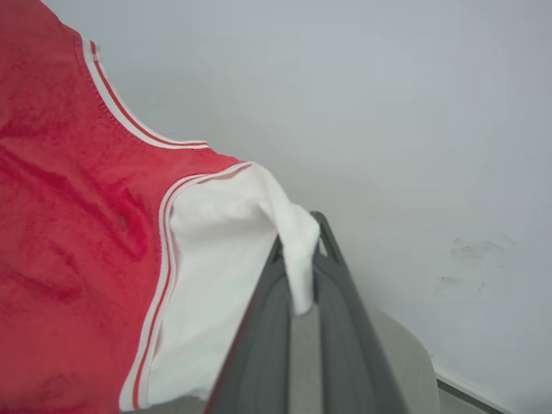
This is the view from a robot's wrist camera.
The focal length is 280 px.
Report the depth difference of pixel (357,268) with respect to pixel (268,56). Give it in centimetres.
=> Approx. 20.0 centimetres
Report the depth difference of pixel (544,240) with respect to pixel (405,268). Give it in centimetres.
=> Approx. -14.5 centimetres
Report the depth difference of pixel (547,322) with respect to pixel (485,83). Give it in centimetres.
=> Approx. 18.6 centimetres
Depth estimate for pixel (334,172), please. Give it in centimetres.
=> Approx. 51.7 centimetres
